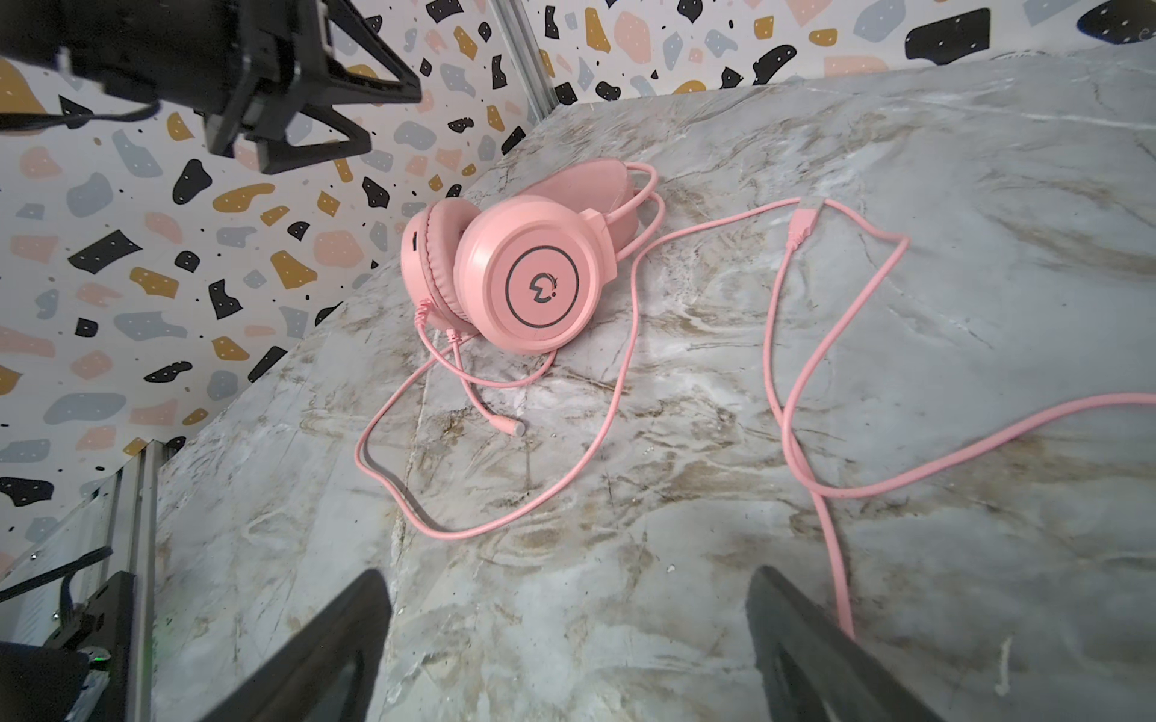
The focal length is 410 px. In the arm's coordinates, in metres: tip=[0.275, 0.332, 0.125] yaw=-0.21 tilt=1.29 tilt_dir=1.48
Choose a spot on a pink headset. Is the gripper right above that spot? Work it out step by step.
Pink headset: pixel (507, 269)
Where the gripper would land: (668, 677)
Error right in the picture ≈ -0.048 m
Error up in the picture ≈ 0.188 m
Picture right, in the arm's axes = (cos(yaw), sin(yaw)) = (cos(-0.21), sin(-0.21)) = (0.978, -0.208)
Picture up, in the arm's axes = (-sin(yaw), cos(yaw)) = (0.208, 0.978)
Move = error right × picture right + error up × picture up = -0.048 × (0.978, -0.208) + 0.188 × (0.208, 0.978) = (-0.008, 0.194) m
New position = tip + move = (0.275, 0.332) + (-0.008, 0.194) = (0.267, 0.526) m
Length of the move = √((-0.008)² + 0.194²) = 0.194 m
Lined up (within 0.02 m)? 0.194 ≥ 0.02, so no
